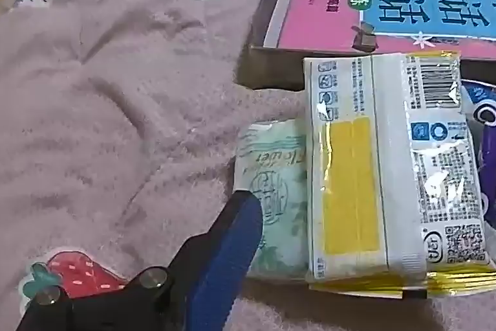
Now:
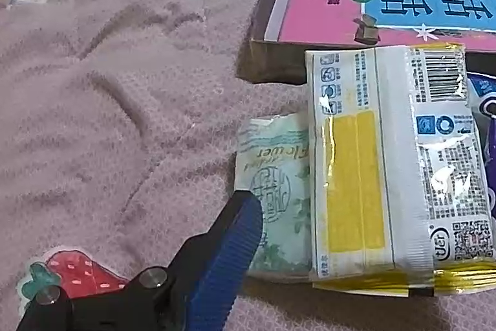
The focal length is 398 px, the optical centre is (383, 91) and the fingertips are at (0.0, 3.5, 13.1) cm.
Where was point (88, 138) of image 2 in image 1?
[90, 140]
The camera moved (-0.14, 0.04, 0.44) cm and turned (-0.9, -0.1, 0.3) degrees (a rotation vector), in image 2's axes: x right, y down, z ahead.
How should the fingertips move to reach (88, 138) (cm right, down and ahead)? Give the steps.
Match in image 1: (90, 140)
Lens distortion: too large to triangulate
Depth by eye ≈ 19.7 cm
Right of the camera ≈ -18.4 cm
Down from the camera ≈ 2.9 cm
From the fingertips = (right, down, depth) - fingertips = (-18.4, 2.9, 19.7) - (0.0, 3.5, 13.1) = (-18.4, -0.6, 6.6) cm
If I closed now, would that point be between the fingertips? no
